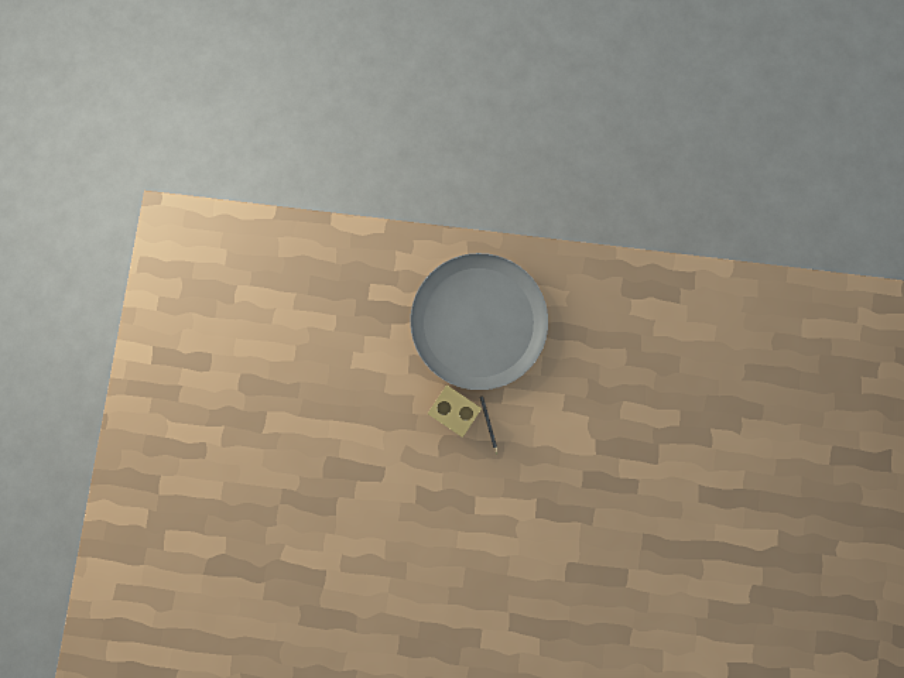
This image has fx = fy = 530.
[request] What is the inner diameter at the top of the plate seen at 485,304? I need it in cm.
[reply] 24.6
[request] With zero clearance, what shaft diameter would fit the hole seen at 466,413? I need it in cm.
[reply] 2.4
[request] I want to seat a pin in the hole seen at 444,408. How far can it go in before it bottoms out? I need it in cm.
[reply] 2.2
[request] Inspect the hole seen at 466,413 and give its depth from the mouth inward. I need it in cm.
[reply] 1.7
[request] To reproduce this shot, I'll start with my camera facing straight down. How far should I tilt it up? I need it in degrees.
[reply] 5
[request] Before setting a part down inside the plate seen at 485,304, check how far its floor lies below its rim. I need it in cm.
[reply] 2.1
